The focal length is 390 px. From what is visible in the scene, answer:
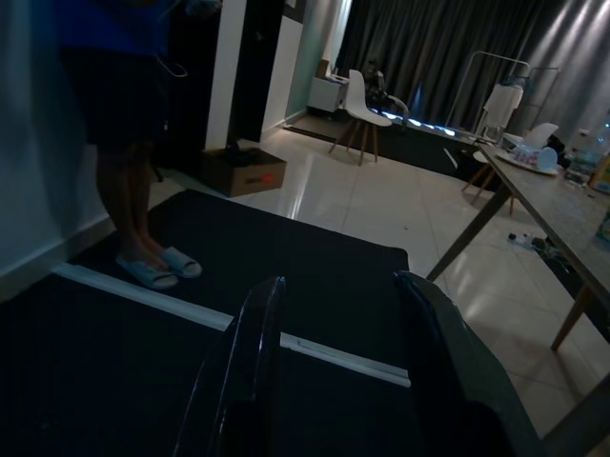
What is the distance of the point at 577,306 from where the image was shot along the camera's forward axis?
1395 millimetres

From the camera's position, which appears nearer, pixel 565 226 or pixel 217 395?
pixel 217 395

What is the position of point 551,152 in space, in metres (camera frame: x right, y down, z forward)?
(0.713, -0.208, 1.103)

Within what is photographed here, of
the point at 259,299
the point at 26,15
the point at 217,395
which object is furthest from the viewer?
the point at 26,15

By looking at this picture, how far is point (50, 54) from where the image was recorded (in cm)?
106.0

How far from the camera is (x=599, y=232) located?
2.314 ft

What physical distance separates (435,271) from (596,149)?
2.208ft

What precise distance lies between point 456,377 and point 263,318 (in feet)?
0.133

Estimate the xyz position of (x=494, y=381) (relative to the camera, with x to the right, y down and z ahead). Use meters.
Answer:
(0.034, 0.028, 0.069)

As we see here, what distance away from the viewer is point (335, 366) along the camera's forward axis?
1.188 m

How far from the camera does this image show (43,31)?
3.344ft

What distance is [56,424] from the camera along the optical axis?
85.2 cm

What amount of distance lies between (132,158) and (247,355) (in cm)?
136.7

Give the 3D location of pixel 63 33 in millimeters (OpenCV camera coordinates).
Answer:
(-635, -505, 1013)

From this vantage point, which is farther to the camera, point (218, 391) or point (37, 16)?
point (37, 16)

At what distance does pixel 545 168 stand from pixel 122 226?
1.345 m

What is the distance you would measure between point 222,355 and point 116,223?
1.384 metres

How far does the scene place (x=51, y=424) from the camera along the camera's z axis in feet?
2.790

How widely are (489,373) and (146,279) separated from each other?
135.7 centimetres

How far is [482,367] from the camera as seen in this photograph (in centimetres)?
7.1

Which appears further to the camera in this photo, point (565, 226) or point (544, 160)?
point (544, 160)

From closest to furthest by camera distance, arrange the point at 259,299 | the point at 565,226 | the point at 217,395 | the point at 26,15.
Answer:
the point at 217,395, the point at 259,299, the point at 565,226, the point at 26,15

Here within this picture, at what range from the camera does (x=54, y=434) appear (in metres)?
0.836
